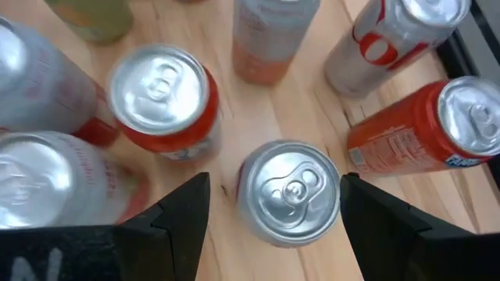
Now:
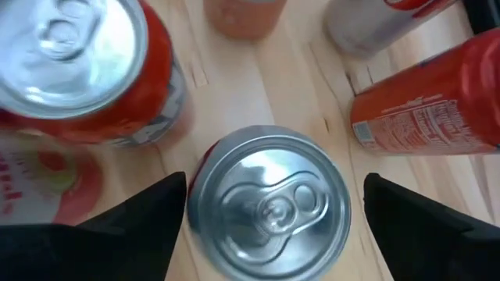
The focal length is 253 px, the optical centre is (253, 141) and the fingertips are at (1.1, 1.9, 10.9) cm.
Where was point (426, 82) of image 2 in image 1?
[396, 116]
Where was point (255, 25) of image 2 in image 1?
[270, 75]
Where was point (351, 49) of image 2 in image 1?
[346, 92]
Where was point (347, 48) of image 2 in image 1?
[343, 91]
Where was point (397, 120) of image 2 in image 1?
[379, 145]
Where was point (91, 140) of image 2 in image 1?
[164, 150]
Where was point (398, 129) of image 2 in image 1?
[380, 152]
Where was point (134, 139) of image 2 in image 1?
[188, 153]
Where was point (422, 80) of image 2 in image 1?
[394, 115]
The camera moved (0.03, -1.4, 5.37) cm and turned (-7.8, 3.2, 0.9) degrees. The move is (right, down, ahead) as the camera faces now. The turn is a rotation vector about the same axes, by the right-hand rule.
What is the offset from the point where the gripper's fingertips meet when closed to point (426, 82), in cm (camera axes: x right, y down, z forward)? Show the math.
Same point in image 1: (396, 116)
Lens distortion: small
Corrected for the turn = (396, 116) rotated by (7.8, -3.2, -0.9) degrees = (380, 80)
Shift in x = 380 - 426 = -46 px
Pixels from centre = 380 - 253 = 127 px
Depth = (focal length * move right - pixels from centre * move ahead) / shift = (253 * 0.03 - 127 * 5.37) / (-46) = (7.59 - 681.99) / (-46) = -674.4 / (-46) = 14.7 cm
Right of the camera: about 10.2 cm
Down from the camera: about -3.5 cm
Offset = (right, down, depth) - fingertips = (10.2, -3.5, 14.7) - (1.1, 1.9, 10.9) = (9.1, -5.4, 3.8) cm
Between the fingers? no
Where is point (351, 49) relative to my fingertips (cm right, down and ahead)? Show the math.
Same point in image 1: (346, 92)
Lens distortion: small
Corrected for the turn = (346, 92) rotated by (7.8, -3.2, -0.9) degrees = (332, 55)
Shift in x = 332 - 351 = -19 px
Pixels from centre = 332 - 253 = 79 px
Depth = (focal length * move right - pixels from centre * move ahead) / shift = (253 * 0.03 - 79 * 5.37) / (-19) = (7.59 - 424.23) / (-19) = -416.64 / (-19) = 21.9 cm
Right of the camera = (x - centre x) * depth / focal length = (351 - 253) * 21.9 / 253 = 8.5 cm
Down from the camera = (y - centre y) * depth / focal length = (49 - 141) * 21.9 / 253 = -8.0 cm
Offset = (right, down, depth) - fingertips = (8.5, -8.0, 21.9) - (1.1, 1.9, 10.9) = (7.4, -9.9, 11.0) cm
Between the fingers? no
